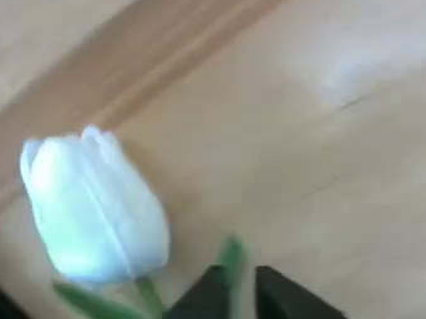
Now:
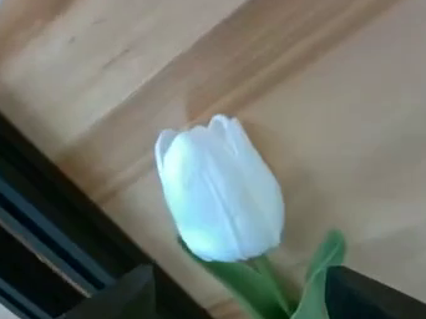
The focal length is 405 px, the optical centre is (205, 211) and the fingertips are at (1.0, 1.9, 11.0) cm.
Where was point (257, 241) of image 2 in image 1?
[146, 253]
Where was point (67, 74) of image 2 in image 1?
out of view
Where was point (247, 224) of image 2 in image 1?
[133, 232]
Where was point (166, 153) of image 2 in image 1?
[34, 159]
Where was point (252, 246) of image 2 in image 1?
[141, 257]
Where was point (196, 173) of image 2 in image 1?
[70, 176]
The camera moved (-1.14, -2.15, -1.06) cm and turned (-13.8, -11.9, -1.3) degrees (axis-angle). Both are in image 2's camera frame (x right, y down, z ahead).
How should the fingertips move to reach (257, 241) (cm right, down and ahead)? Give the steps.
Same point in image 1: (146, 253)
Lens distortion: small
Corrected for the turn = (146, 253) rotated by (13.8, 11.9, 1.3) degrees = (231, 154)
Parallax in y = 154 − 241 = -87 px
Pixels from centre = 154 − 211 = -57 px
Depth = (focal length × move down − pixels from centre × move ahead) ÷ parallax = (405 × (-2.15) − (-57) × (-1.06)) ÷ (-87) = (-870.75 − 60.42) ÷ (-87) = -931.17 ÷ (-87) = 10.7 cm
Right of the camera = (x − centre x) × depth ÷ focal length = (257 − 205) × 10.7 ÷ 405 = 1.4 cm
Down from the camera = (y − centre y) × depth ÷ focal length = (241 − 211) × 10.7 ÷ 405 = 0.8 cm
Offset = (right, down, depth) − fingertips = (1.4, 0.8, 10.7) − (1.0, 1.9, 11.0) = (0.4, -1.1, -0.3) cm
Is that point where the fingertips would close? maybe
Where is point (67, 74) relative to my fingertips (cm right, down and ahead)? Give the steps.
Same point in image 1: out of view, so can't triangulate
Estimated depth ≈ 12.2 cm
Right of the camera = (x − centre x) × depth ÷ focal length = (67 − 205) × 12.2 ÷ 405 = -4.2 cm
Down from the camera = (y − centre y) × depth ÷ focal length = (74 − 211) × 12.2 ÷ 405 = -4.1 cm
Offset = (right, down, depth) − fingertips = (-4.2, -4.1, 12.2) − (1.0, 1.9, 11.0) = (-5.2, -6.0, 1.2) cm
Is that point where the fingertips would close? no
